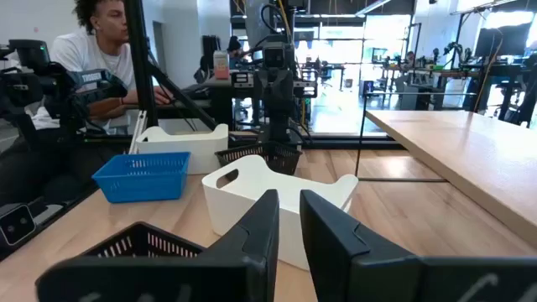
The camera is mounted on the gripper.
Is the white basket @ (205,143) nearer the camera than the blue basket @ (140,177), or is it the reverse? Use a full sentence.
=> Depth-wise, of the white basket @ (205,143) and the blue basket @ (140,177), the nearer is the blue basket.
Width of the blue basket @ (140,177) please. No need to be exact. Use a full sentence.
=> To fit around the blue basket @ (140,177), the fingers should spread 15 cm.
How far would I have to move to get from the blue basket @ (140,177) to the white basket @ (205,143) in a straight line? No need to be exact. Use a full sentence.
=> Measured point to point, the blue basket @ (140,177) and the white basket @ (205,143) are 15 cm apart.
